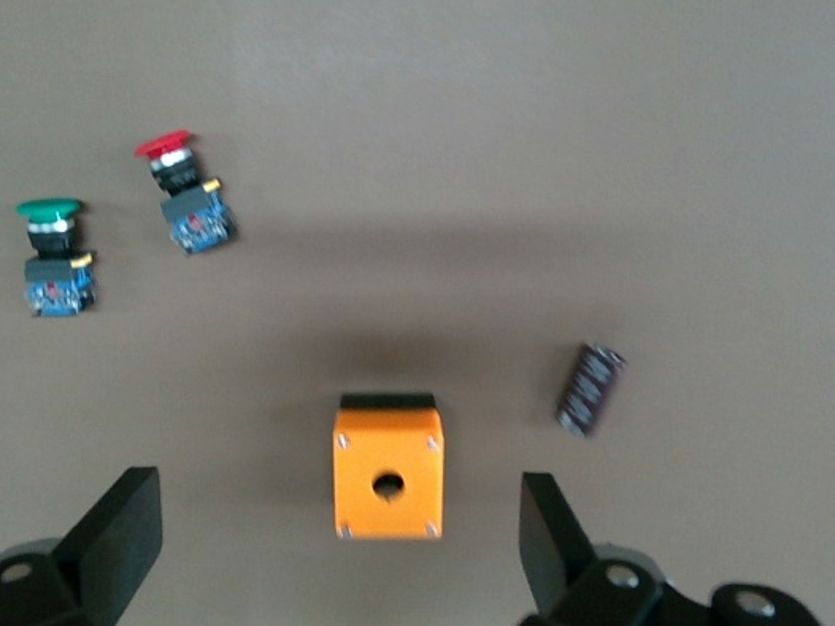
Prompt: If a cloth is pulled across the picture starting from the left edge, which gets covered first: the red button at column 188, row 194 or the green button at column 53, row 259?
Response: the green button

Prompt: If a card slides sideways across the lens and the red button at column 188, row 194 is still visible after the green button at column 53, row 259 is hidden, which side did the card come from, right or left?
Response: left

